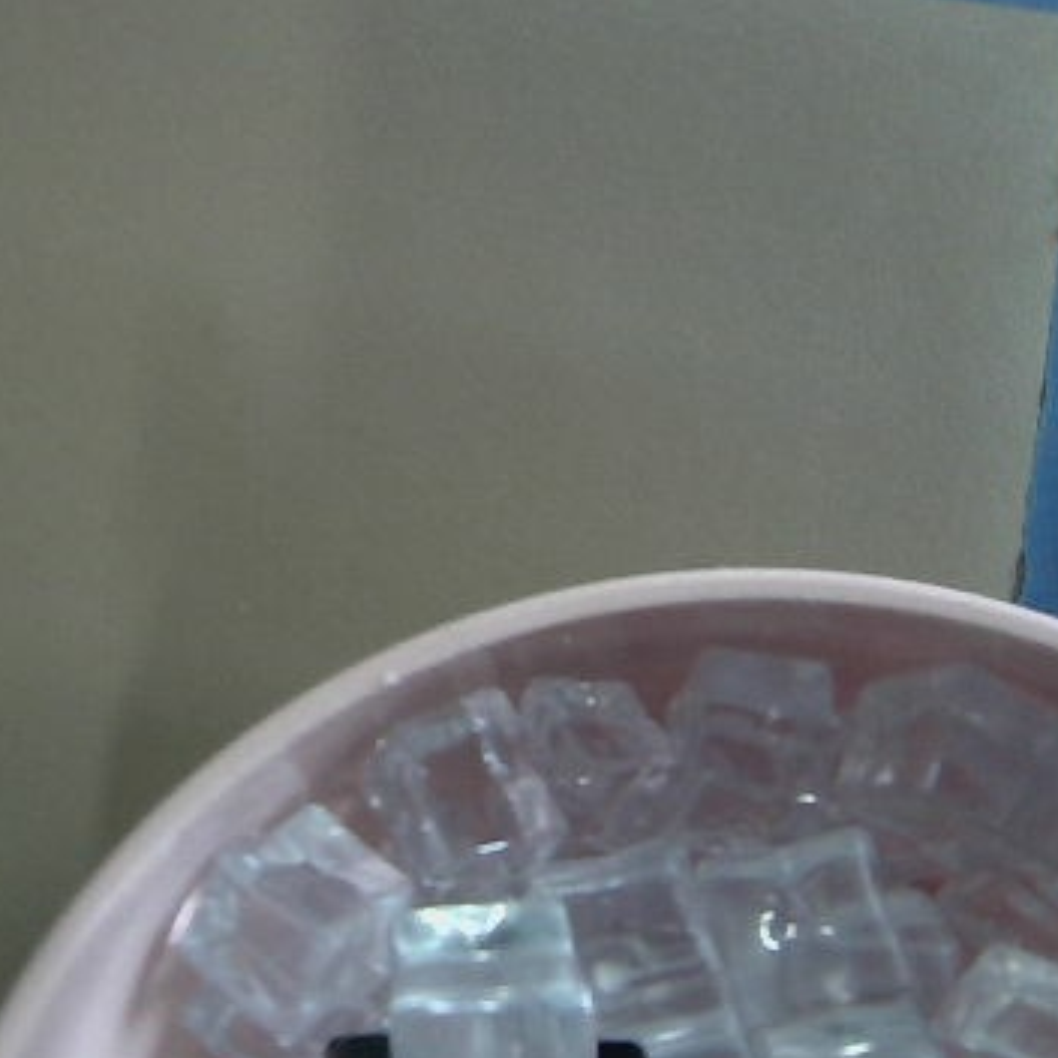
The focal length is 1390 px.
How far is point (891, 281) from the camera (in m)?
0.260
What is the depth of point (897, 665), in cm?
18.7
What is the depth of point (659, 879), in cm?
20.1
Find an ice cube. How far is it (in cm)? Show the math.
Location: (287, 921)
Endpoints: (235, 999), (365, 845)
Apparent size = sqrt((365 - 235)**2 + (999 - 845)**2) = 202 px
True size ~ 2.8 cm
Distance = focal length * true size / apparent size = 1390 * 2.8 / 202 = 19.3 cm
